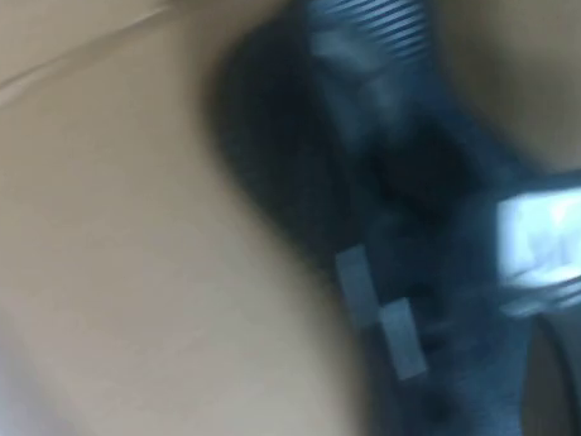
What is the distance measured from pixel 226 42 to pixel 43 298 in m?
0.121

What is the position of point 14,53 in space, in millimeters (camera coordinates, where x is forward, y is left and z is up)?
(290, 104, 62)

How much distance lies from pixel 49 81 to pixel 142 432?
135 mm

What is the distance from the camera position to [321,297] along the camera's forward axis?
294 millimetres

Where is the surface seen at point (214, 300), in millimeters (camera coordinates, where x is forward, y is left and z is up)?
(286, 29, -31)

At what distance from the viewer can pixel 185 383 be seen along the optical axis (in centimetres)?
27.9

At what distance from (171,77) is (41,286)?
0.093 m

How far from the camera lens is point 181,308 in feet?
0.928

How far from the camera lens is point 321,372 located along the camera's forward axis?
28.9 centimetres

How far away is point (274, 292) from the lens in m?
0.291

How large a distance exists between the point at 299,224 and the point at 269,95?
2.04 inches

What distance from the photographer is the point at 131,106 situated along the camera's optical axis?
29.2 centimetres

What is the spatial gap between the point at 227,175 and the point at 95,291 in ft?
0.217

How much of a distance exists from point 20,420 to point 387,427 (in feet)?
0.436

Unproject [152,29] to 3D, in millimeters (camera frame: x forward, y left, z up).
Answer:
(297, 54, 73)

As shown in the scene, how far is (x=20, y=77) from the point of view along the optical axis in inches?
11.32

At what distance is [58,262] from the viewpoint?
27.7 centimetres

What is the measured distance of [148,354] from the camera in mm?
278
